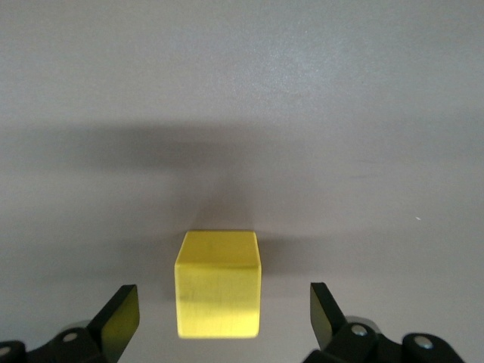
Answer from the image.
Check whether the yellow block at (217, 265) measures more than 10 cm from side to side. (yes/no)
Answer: no
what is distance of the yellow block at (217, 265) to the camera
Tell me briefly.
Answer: Roughly 16 cm.
